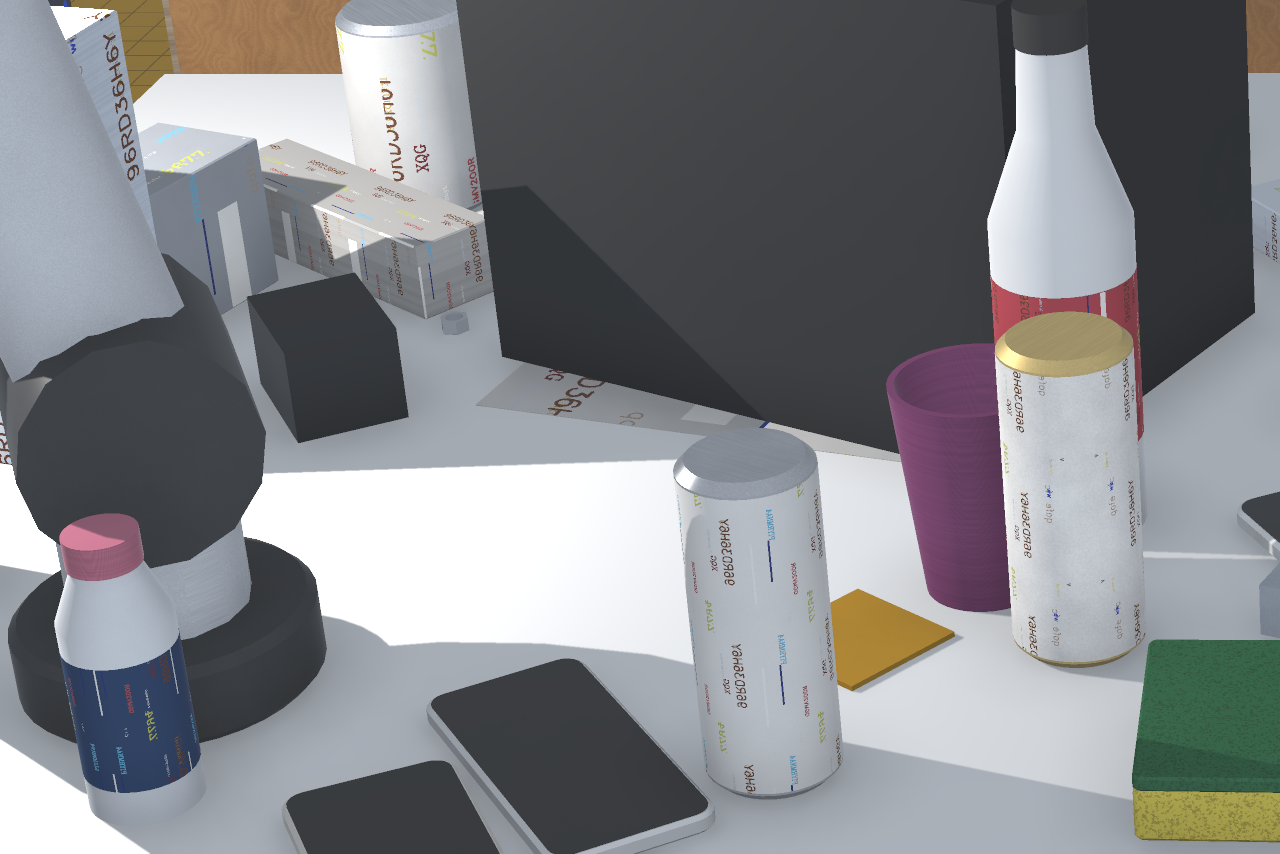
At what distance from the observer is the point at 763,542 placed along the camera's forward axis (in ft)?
4.28

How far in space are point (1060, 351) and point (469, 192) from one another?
603 mm

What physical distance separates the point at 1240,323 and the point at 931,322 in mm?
203

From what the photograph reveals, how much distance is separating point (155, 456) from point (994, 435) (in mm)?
329

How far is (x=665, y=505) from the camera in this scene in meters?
1.58

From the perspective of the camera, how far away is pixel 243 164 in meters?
1.82

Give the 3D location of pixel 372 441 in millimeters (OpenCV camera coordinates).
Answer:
(-124, 7, 1673)

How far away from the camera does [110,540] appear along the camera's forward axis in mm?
1347

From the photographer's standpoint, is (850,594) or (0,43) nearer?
(0,43)

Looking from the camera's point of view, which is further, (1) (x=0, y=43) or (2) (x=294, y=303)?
(2) (x=294, y=303)

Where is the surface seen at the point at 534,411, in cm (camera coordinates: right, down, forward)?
(-4.9, -0.7, 168.4)

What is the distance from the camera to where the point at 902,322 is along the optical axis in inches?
61.93

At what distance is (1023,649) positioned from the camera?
1.43 metres

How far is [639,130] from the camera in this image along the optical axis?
1.63 m

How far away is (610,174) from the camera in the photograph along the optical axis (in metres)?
1.65

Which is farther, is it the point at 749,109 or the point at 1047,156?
the point at 749,109

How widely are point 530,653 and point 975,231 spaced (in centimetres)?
26.2
